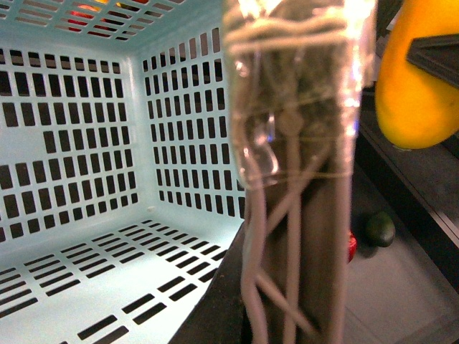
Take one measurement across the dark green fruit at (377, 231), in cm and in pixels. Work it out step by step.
Actual span ≈ 7.5 cm
Endpoints: (366, 237), (394, 223)
Span in pixels = sqrt((394 - 366)^2 + (237 - 223)^2) = 31 px
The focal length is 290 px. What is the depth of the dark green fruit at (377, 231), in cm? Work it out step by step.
Depth = focal length * actual span / span in pixels = 290 * 7.5 / 31 = 70.2 cm
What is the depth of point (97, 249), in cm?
27.3
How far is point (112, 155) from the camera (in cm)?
33.4
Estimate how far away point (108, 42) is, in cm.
29.4
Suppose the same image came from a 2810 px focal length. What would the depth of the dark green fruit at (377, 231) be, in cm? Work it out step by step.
Depth = focal length * actual span / span in pixels = 2810 * 7.5 / 31 = 679.8 cm
